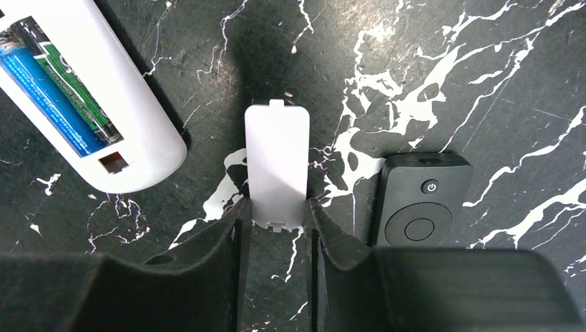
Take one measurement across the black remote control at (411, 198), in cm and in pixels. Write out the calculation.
Real size ≈ 4.0 cm
Edges: (378, 192), (461, 209)
Size in the image = √((461 - 378)² + (209 - 192)²) = 85 px
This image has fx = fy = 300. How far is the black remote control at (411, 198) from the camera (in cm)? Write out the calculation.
Depth = focal length · real size / size in the image = 300 · 4.0 / 85 = 14.1 cm
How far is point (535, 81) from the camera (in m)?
0.12
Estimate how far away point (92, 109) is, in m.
0.11
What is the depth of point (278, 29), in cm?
11.1
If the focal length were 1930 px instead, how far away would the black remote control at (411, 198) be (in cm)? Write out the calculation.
Depth = focal length · real size / size in the image = 1930 · 4.0 / 85 = 90.8 cm
